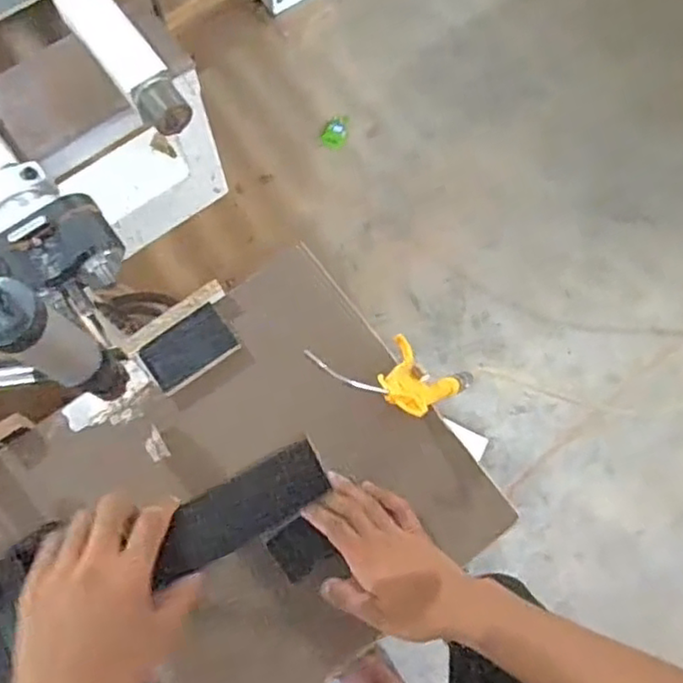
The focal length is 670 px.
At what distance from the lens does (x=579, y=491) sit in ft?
5.015

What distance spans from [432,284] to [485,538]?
100.8cm

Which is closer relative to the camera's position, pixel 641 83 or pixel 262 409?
pixel 262 409

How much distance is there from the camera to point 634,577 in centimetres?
155.5

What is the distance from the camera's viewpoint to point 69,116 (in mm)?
812

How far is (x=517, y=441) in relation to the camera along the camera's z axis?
5.122 ft

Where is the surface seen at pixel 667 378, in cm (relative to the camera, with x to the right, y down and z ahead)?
(74.4, 8.3, 155.1)

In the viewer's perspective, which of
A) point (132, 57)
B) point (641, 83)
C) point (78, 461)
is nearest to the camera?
point (78, 461)

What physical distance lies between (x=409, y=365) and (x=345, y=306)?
99 millimetres

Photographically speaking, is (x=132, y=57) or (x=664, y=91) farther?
(x=664, y=91)

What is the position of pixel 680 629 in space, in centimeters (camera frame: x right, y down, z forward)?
(76.4, 64.7, 156.3)

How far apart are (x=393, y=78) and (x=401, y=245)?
0.413 meters

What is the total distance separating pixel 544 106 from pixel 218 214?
33.38 inches

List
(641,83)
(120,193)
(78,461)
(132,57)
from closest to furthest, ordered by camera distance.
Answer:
(78,461) → (132,57) → (120,193) → (641,83)

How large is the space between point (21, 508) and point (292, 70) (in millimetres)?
1310

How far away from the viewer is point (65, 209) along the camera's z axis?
72.7 cm

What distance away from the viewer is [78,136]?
0.811 m

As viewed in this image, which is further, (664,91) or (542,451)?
(664,91)

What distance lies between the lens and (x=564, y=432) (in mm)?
1586

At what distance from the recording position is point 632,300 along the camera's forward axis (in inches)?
65.47

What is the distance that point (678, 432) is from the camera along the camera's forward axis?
1578 mm

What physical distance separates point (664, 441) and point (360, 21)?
125.8 cm

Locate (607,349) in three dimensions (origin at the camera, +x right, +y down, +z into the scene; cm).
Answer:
(60.6, 1.6, 154.1)
